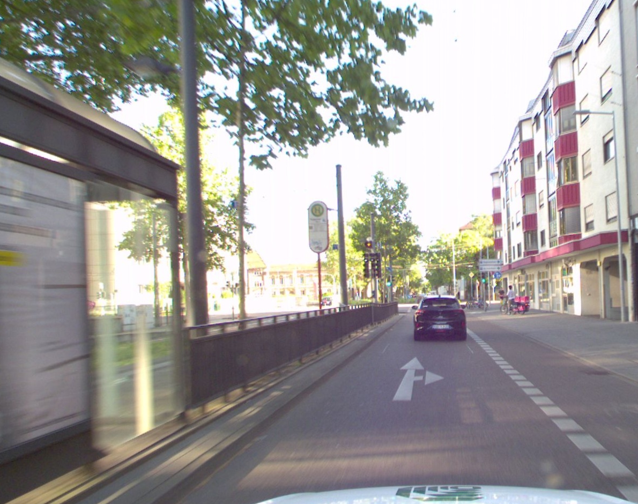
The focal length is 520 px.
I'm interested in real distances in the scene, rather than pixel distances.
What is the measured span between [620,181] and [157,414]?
2085 centimetres

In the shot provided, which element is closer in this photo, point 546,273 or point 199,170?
point 199,170

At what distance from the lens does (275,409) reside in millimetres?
6407

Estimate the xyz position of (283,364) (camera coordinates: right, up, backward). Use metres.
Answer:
(-0.50, -1.87, -8.88)

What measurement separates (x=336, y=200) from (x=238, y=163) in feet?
36.7

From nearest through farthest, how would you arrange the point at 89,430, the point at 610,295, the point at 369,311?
the point at 89,430 < the point at 369,311 < the point at 610,295

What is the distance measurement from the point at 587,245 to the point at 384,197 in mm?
15242

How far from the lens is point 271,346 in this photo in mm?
8346

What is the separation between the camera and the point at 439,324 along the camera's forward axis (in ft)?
49.9

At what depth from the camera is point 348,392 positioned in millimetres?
7757

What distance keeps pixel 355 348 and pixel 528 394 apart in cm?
615

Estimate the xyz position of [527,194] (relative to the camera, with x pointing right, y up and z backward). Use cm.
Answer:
(1580, 432, -3722)

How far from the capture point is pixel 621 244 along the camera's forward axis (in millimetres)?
19915

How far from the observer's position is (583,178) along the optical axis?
25376 millimetres

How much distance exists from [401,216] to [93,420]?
31104 mm

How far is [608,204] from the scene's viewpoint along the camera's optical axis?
72.0 feet

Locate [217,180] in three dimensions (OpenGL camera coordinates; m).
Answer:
(-6.56, 4.79, -39.33)

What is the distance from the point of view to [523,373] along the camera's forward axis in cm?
890

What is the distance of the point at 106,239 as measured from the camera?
88.4 metres

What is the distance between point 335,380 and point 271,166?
3737 millimetres

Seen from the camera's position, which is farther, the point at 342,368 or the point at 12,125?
the point at 342,368

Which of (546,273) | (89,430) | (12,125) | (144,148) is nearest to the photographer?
(12,125)

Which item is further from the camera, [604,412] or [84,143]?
[604,412]
